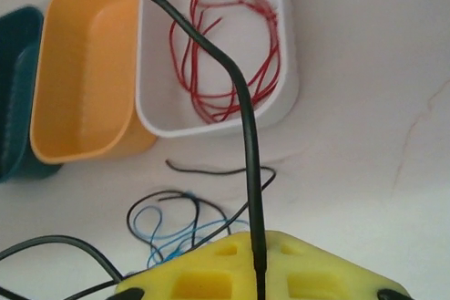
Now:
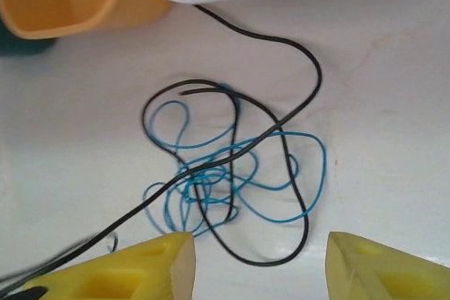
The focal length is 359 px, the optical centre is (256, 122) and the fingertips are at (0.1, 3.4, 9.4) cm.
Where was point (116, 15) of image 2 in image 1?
[118, 146]
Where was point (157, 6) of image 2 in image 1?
[145, 141]
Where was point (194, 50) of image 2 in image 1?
[168, 170]
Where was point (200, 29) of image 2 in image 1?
[173, 156]
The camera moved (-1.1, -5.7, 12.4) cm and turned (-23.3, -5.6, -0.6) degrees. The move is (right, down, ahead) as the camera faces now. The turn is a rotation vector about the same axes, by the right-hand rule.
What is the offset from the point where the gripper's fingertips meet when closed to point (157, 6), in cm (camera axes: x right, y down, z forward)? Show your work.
In image 1: (145, 141)
Lens distortion: small
Corrected for the turn = (145, 141) rotated by (23.3, 5.6, 0.6) degrees = (178, -10)
Parallax in x = 178 − 157 = 21 px
Pixels from centre = 178 − 256 = -78 px
Depth = (focal length × move right − pixels from centre × move ahead) ÷ parallax = (359 × (-1.1) − (-78) × 12.4) ÷ 21 = (-394.9 − (-967.2)) ÷ 21 = 572.3 ÷ 21 = 27.3 cm
Right of the camera = (x − centre x) × depth ÷ focal length = (157 − 256) × 27.3 ÷ 359 = -7.5 cm
Down from the camera = (y − centre y) × depth ÷ focal length = (6 − 122) × 27.3 ÷ 359 = -8.8 cm
From the fingertips = (right, down, depth) − fingertips = (-7.5, -8.8, 27.3) − (0.1, 3.4, 9.4) = (-7.6, -12.2, 17.9) cm
Would closing now pinch that exact spot? no
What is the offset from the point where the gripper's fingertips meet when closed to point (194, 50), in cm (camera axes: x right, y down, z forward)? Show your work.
In image 1: (168, 170)
Lens distortion: small
Corrected for the turn = (168, 170) rotated by (23.3, 5.6, 0.6) degrees = (203, 21)
Parallax in y = 21 − 50 = -29 px
Pixels from centre = 21 − 122 = -101 px
Depth = (focal length × move down − pixels from centre × move ahead) ÷ parallax = (359 × (-5.7) − (-101) × 12.4) ÷ (-29) = (-2046.3 − (-1252.4)) ÷ (-29) = -793.9 ÷ (-29) = 27.4 cm
Right of the camera = (x − centre x) × depth ÷ focal length = (194 − 256) × 27.4 ÷ 359 = -4.7 cm
Down from the camera = (y − centre y) × depth ÷ focal length = (50 − 122) × 27.4 ÷ 359 = -5.5 cm
From the fingertips = (right, down, depth) − fingertips = (-4.7, -5.5, 27.4) − (0.1, 3.4, 9.4) = (-4.8, -8.9, 18.0) cm
Would closing now pinch that exact spot? no
